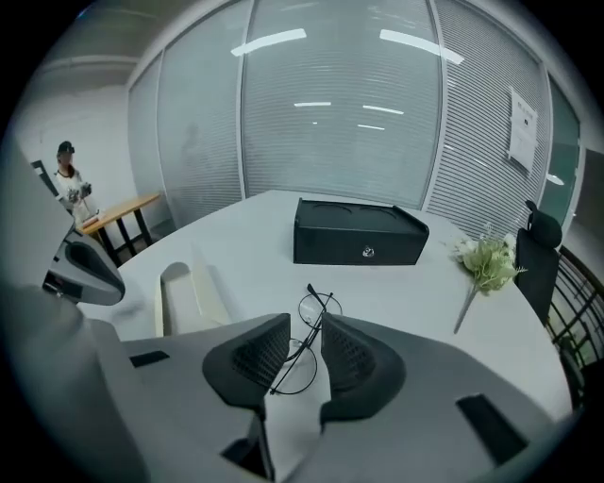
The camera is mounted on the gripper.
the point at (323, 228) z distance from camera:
22.0 cm
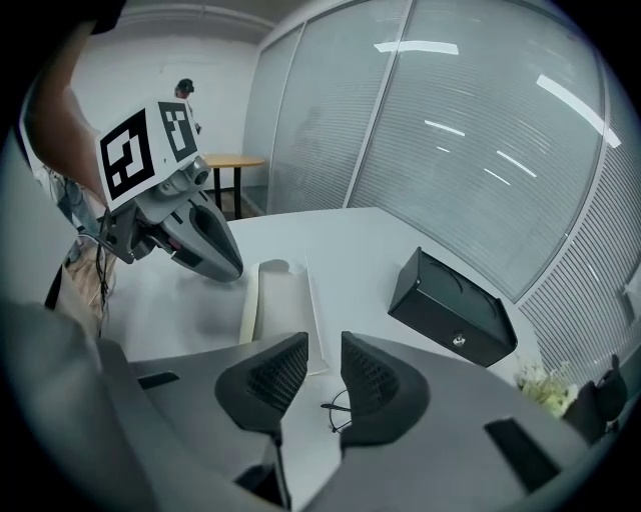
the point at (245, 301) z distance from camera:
18.7 cm
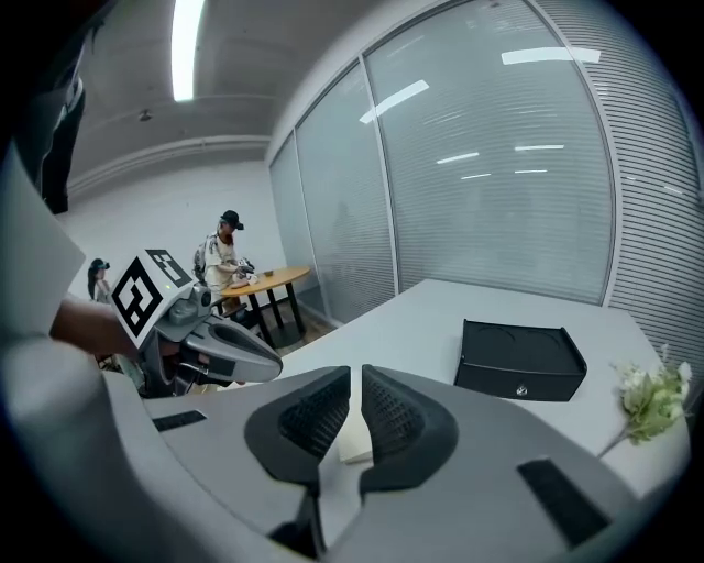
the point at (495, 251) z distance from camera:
63.7 cm
